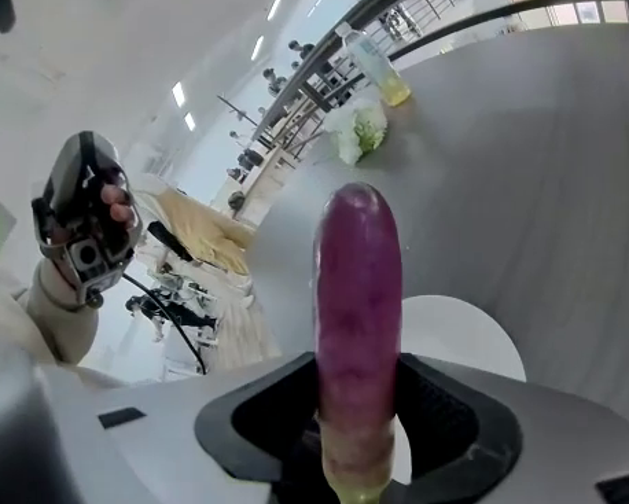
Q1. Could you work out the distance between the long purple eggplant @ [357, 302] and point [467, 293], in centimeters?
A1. 14.6

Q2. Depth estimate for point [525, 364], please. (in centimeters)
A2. 8.7

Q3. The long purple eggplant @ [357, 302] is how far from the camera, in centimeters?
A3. 6.4

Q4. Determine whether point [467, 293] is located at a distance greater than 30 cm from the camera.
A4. No

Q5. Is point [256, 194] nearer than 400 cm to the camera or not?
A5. Yes

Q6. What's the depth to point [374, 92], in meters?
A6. 0.603

